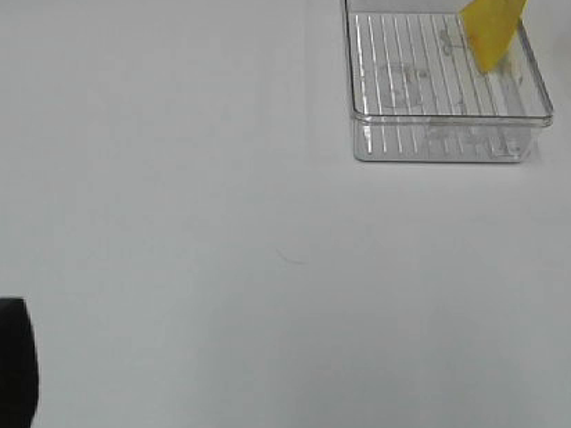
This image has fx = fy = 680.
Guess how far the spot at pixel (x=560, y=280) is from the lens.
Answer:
roughly 42 cm
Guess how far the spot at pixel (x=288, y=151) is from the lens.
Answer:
roughly 48 cm
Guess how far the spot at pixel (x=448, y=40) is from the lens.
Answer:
roughly 56 cm
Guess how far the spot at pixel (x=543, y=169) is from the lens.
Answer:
roughly 48 cm
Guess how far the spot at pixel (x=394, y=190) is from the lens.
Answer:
roughly 46 cm
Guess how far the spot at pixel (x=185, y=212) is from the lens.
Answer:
roughly 45 cm
